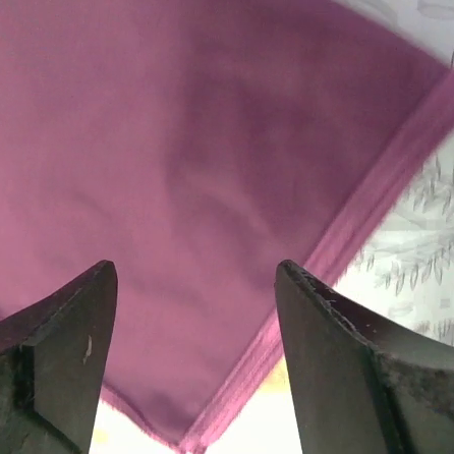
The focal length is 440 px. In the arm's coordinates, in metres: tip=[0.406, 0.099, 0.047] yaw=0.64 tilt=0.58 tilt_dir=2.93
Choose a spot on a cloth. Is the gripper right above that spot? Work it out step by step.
Cloth: pixel (162, 118)
Spot straight below the gripper: (237, 216)
Offset right in the image ≈ -0.033 m
Offset up in the image ≈ 0.038 m
Image right, in the arm's axes = (cos(yaw), sin(yaw)) = (cos(0.64), sin(0.64)) = (0.802, 0.597)
Image up, in the arm's axes = (-sin(yaw), cos(yaw)) = (-0.597, 0.802)
Move = offset right × image right + offset up × image up = -0.033 × (0.802, 0.597) + 0.038 × (-0.597, 0.802) = (-0.049, 0.011) m
Goal = tip + move = (0.406, 0.099) + (-0.049, 0.011) = (0.357, 0.110) m
Length of the move = √((-0.049)² + 0.011²) = 0.050 m
Lined up (within 0.02 m)? 0.050 ≥ 0.02, so no
